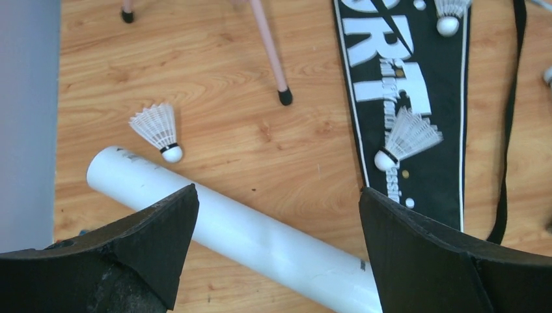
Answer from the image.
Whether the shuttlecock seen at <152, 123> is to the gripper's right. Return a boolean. false
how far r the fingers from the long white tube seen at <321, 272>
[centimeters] 19.0 centimeters
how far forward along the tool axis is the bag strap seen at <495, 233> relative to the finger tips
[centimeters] 7.1 centimeters
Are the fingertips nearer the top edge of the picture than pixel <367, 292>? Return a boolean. true
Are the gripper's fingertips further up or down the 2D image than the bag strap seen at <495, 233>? up
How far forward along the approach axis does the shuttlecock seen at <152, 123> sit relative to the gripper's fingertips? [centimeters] 19.7 centimeters
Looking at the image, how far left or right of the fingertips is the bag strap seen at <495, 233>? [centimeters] 27.6 centimeters to the right
